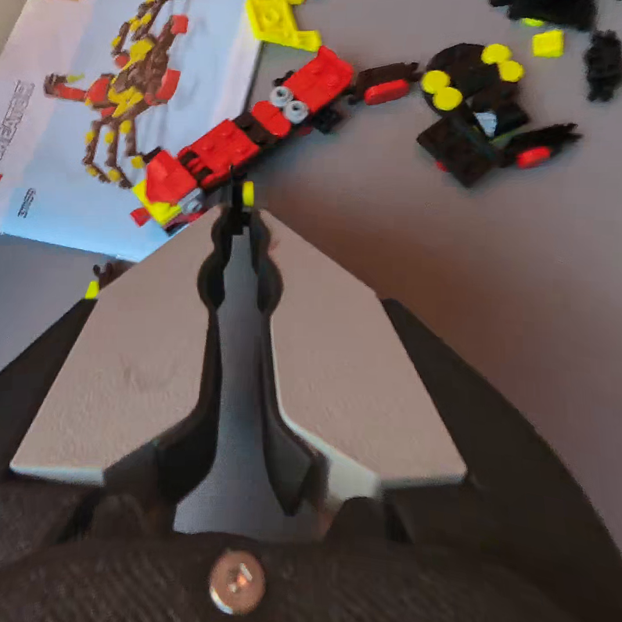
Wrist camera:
### distance camera the point at [358, 501]
Use a full sentence.
The camera's distance to the point at [358, 501] comes out to 6.5 centimeters.

### Work out how far the point at [252, 469] is from the camera's viewpoint. Use a full sentence.
The point at [252, 469] has a depth from the camera of 14.7 centimeters.

### Hey, which is nearer the camera, the point at [134, 60] or the point at [100, 358]? Use a full sentence.
Looking at the point at [134, 60] and the point at [100, 358], what sits nearer the lens is the point at [100, 358].

### How do the point at [171, 299] and the point at [603, 447] compare, which is closer to the camera? Use a full sentence.
Of the point at [171, 299] and the point at [603, 447], the lower depth value goes to the point at [171, 299].

### For this image, determine the depth of the point at [474, 234]. Use a full sentence.
The point at [474, 234] sits 16.3 centimeters from the camera.

